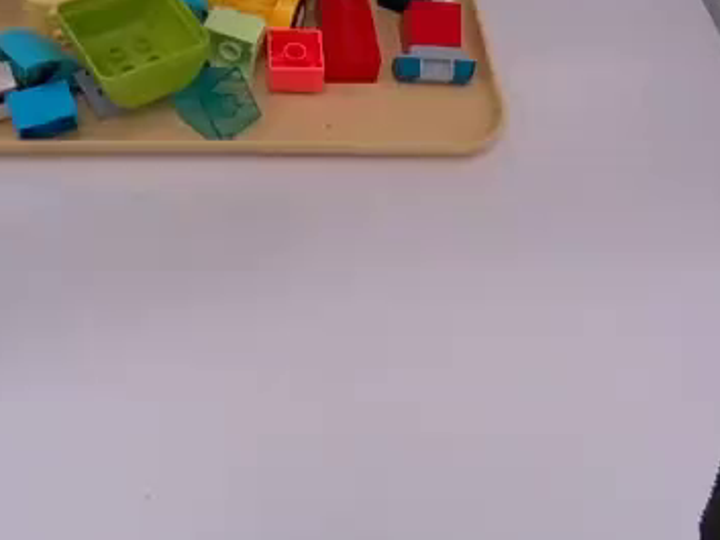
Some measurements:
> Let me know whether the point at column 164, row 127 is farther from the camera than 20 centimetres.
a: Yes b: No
a
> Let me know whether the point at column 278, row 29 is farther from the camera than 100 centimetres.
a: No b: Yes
a
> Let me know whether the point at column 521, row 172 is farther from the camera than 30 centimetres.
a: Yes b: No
a
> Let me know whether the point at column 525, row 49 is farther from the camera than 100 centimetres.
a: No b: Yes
a
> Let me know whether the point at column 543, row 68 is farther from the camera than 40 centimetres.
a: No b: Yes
b
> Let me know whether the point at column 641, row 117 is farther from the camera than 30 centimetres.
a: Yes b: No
a
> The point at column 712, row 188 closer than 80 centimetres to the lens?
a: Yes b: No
a
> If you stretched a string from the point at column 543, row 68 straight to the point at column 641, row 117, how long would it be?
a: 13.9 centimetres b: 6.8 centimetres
b
